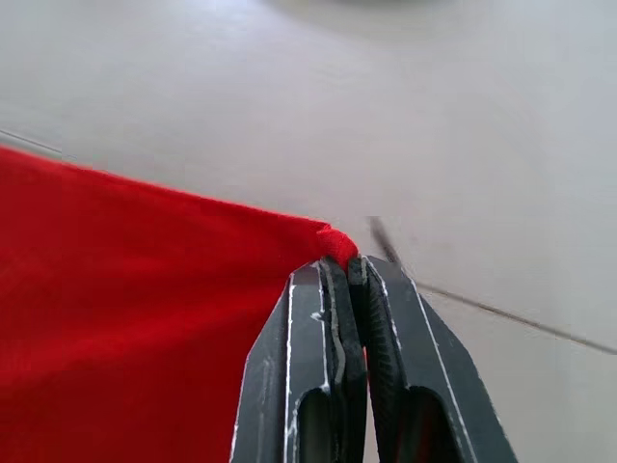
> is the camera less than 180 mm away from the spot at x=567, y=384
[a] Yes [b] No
a
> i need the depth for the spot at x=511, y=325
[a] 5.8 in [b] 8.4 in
a
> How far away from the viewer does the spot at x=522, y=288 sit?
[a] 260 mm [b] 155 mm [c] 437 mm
b
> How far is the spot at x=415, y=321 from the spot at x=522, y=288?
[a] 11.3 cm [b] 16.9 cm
a
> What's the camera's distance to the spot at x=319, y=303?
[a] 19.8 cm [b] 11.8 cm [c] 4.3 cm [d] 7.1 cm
d
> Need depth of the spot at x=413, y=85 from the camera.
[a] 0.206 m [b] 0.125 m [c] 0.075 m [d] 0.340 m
a
